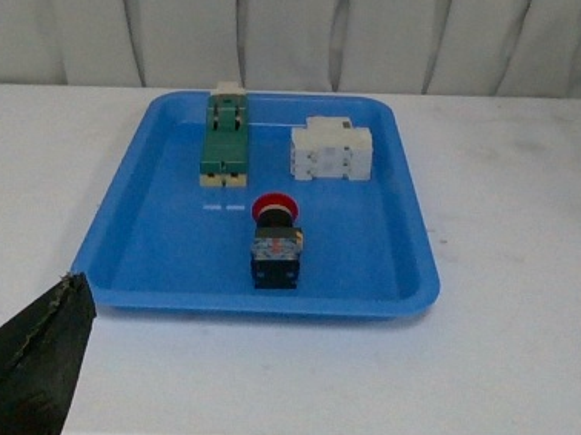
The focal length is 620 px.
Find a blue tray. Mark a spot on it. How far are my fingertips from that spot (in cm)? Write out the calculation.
Where the fingertips would meet: at (326, 283), depth ≈ 10.2 cm
Blue tray: at (140, 232), depth ≈ 53.5 cm
Ahead = object depth - fingertip depth = 53.5 - 10.2 = 43.3 cm
Right of the fingertips ≈ -12.4 cm
Down from the fingertips ≈ 4.8 cm
Straight-line distance = sqrt(ahead^2 + right^2 + down^2) = sqrt(43.3^2 + (-12.4)^2 + 4.8^2) = 45.3 cm
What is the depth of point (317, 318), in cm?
44.9
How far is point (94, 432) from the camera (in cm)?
37.0
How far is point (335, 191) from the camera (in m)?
0.593
